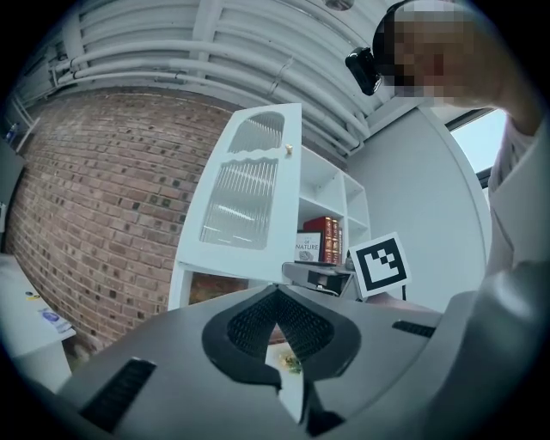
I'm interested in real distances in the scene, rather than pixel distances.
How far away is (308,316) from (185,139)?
3.352 ft

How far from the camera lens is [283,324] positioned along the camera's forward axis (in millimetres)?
91

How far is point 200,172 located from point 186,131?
35.6 cm

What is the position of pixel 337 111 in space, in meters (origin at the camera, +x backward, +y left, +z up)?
(-0.846, -0.528, 0.931)

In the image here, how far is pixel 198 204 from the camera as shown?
0.335 metres

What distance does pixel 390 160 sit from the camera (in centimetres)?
96.2

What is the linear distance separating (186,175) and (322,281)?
0.803 meters

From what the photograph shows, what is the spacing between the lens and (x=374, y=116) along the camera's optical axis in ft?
3.253

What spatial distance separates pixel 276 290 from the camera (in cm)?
9.9

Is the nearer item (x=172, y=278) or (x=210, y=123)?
(x=172, y=278)

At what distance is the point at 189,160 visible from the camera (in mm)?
648

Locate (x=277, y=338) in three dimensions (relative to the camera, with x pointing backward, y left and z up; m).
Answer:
(-0.641, -0.013, -0.730)

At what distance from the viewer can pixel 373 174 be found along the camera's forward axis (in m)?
1.123

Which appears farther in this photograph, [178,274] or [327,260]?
[327,260]

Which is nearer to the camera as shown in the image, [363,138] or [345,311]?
[345,311]

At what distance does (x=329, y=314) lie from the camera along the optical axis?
6.1cm

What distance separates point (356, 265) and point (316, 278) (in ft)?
0.205
